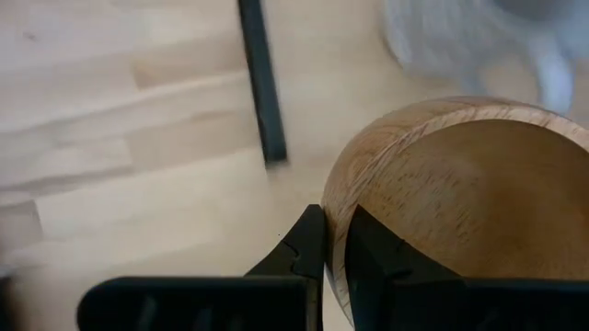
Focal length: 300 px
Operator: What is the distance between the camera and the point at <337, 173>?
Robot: 10.4 cm
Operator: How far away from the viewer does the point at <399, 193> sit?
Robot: 13.2 cm
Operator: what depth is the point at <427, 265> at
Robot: 6.3 cm
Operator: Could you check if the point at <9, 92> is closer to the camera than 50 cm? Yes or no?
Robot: Yes
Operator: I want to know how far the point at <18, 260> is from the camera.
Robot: 31.5 cm
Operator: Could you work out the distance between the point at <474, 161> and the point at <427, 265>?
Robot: 8.3 cm
